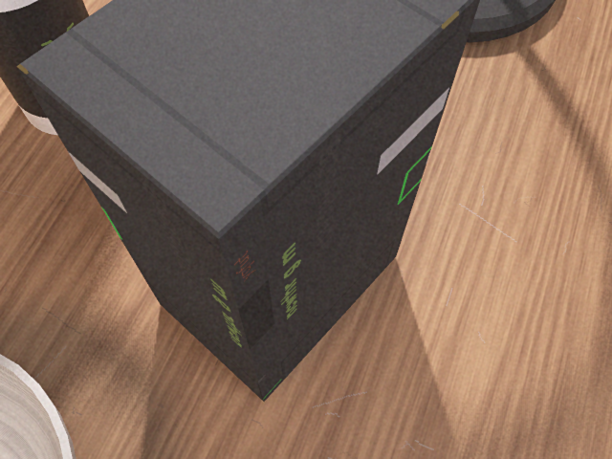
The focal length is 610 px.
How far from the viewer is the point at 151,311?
11.24 inches

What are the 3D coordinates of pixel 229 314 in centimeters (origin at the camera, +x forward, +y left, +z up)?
(17.5, 2.2, -2.4)

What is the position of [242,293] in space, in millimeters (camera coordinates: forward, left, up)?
(154, 16, -16)

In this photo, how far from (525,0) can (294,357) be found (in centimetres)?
24.7

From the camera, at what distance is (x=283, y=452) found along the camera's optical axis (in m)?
0.257

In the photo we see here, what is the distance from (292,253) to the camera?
0.166 m

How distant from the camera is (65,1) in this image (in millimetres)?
271

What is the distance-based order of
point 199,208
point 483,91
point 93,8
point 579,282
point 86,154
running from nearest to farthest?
1. point 199,208
2. point 86,154
3. point 579,282
4. point 483,91
5. point 93,8

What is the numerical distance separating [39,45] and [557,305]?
26.5cm

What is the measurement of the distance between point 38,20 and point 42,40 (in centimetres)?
1.1

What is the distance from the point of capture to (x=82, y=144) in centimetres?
15.3

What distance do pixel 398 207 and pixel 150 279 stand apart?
10.2 centimetres

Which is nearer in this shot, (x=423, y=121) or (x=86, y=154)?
(x=86, y=154)

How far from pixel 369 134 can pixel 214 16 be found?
48mm

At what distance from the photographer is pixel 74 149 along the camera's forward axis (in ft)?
0.542

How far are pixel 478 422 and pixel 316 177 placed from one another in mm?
168

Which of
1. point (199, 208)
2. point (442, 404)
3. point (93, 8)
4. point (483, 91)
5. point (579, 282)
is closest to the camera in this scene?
point (199, 208)

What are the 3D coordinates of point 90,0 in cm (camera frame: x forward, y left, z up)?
(37.6, 13.2, 14.0)

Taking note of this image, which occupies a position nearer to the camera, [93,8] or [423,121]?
[423,121]

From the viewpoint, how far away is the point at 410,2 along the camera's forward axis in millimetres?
152

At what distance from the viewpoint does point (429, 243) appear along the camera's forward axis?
302 mm

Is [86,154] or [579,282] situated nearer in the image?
[86,154]

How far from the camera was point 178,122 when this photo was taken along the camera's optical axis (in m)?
0.135
